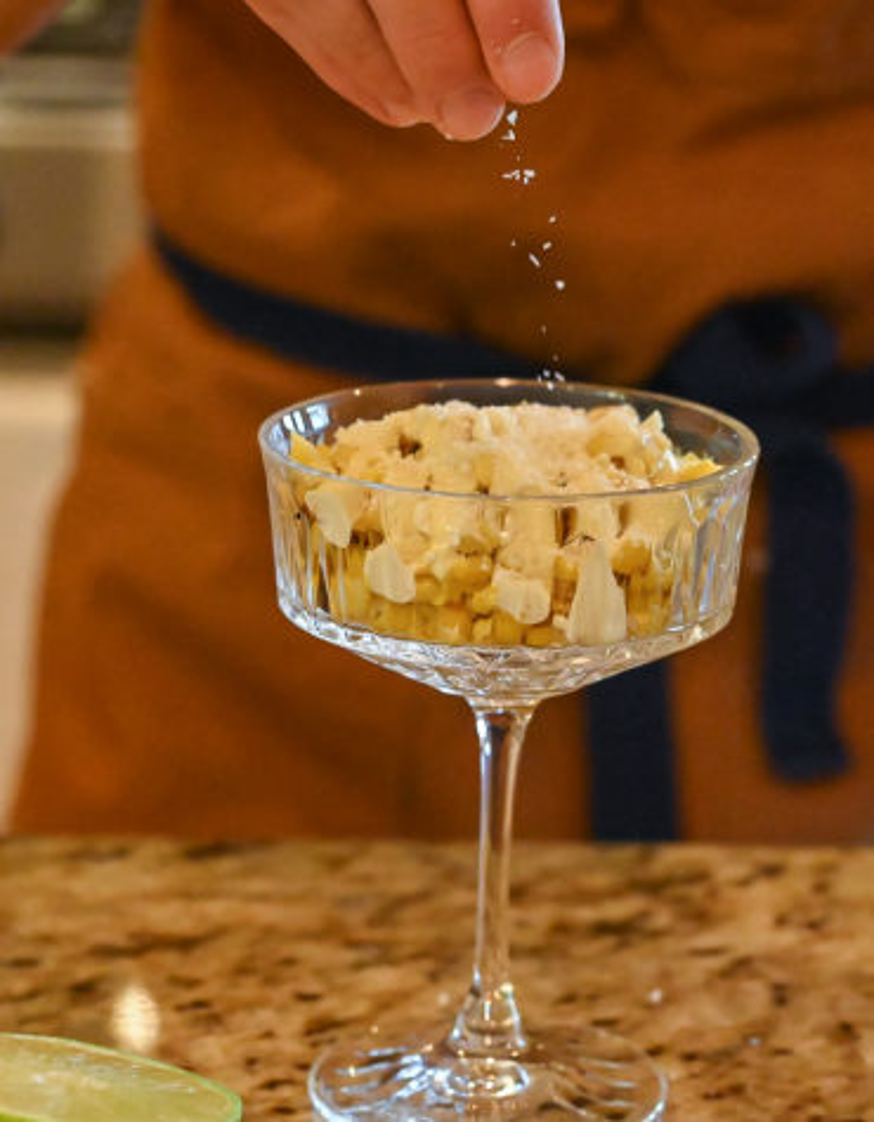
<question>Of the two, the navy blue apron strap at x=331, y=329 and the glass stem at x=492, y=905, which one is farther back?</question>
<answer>That would be the navy blue apron strap.</answer>
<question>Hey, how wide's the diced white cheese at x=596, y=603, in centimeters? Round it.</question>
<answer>It's about 1 cm across.</answer>
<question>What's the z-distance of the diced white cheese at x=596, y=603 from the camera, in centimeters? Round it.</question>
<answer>Roughly 49 cm from the viewpoint.</answer>
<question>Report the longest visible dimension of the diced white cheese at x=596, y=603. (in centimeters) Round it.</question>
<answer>About 2 cm.</answer>
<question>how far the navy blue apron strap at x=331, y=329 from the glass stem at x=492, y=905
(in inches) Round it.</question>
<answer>Roughly 9 in in a straight line.</answer>
